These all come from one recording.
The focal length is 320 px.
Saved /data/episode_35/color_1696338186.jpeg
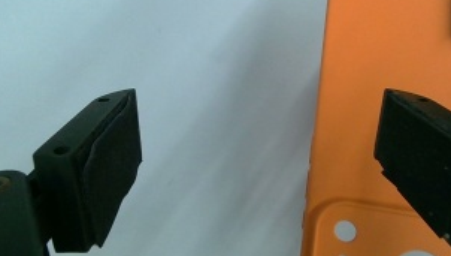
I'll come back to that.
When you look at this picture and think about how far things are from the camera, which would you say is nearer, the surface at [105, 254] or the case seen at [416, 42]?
the case seen at [416, 42]

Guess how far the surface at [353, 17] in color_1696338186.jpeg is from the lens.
12.6 cm

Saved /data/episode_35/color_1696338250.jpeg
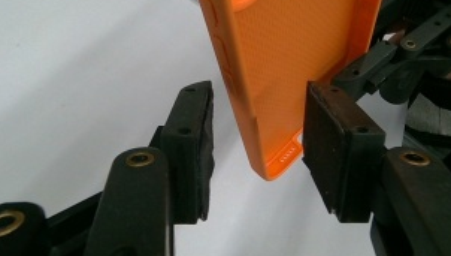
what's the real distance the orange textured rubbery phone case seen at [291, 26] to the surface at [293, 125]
5.8 cm

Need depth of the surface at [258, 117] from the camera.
12.5 cm

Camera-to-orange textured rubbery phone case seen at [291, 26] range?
10.5 cm

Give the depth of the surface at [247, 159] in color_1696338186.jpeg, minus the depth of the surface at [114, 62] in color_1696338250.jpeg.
-5.3 cm

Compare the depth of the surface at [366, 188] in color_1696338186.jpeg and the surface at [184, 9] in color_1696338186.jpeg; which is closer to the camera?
the surface at [366, 188] in color_1696338186.jpeg

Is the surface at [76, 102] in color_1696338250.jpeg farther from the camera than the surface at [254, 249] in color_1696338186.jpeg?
yep

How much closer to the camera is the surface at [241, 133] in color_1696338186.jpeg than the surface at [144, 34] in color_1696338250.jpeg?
7.4 cm

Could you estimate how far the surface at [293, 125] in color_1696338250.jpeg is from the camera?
15.2 cm

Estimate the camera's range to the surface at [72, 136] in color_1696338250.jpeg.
21.2 cm

